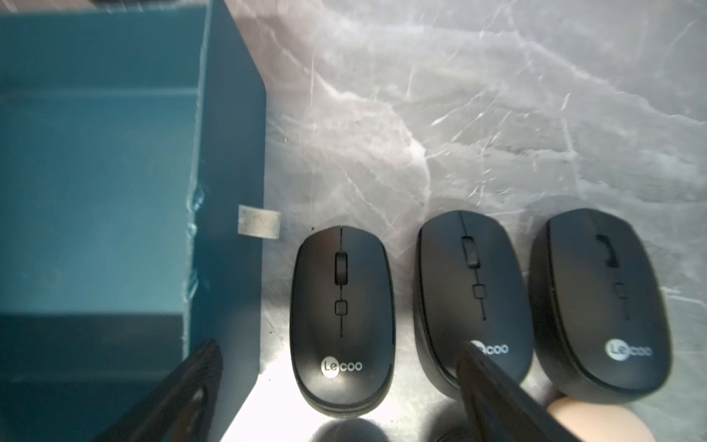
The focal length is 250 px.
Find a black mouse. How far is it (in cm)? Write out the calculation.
Location: (342, 315)
Edge pixels: (290, 321), (394, 321)
Apparent size = 394 − 290 = 104 px
Actual size ≈ 5.6 cm
Depth = focal length × actual size ÷ apparent size = 250 × 5.6 ÷ 104 = 13.5 cm
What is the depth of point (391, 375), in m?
0.131
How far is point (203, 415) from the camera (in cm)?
8.0
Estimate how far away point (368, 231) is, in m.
0.163
